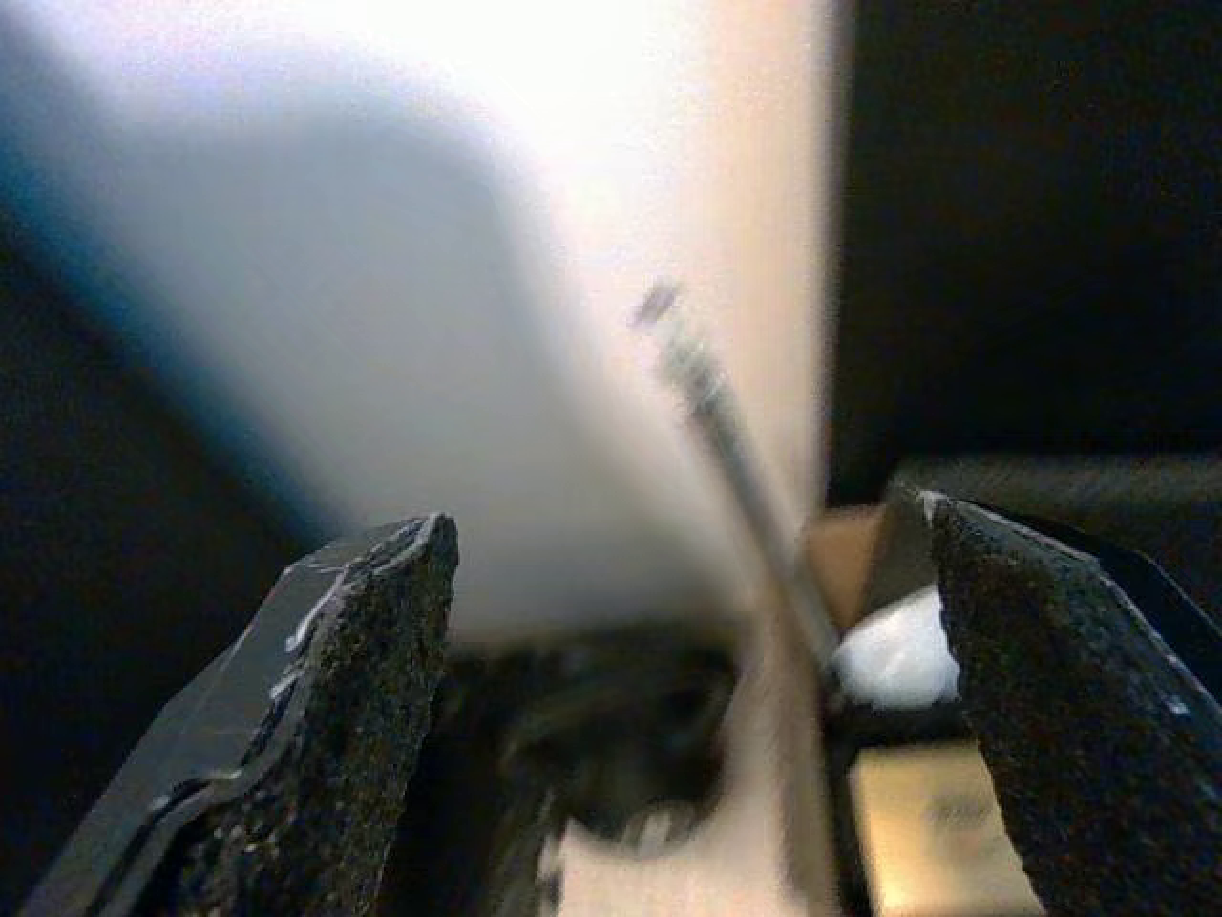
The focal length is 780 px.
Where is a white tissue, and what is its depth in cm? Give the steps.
Pixel: (892, 660)
Endpoints: (880, 610), (907, 708)
Size in pixels = sqrt((907 - 880)^2 + (708 - 610)^2) = 102 px
True size ≈ 5.4 cm
Depth = focal length * true size / size in pixels = 780 * 5.4 / 102 = 41.3 cm
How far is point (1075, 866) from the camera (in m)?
0.074
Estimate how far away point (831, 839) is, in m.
0.416
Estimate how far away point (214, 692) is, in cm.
6.5
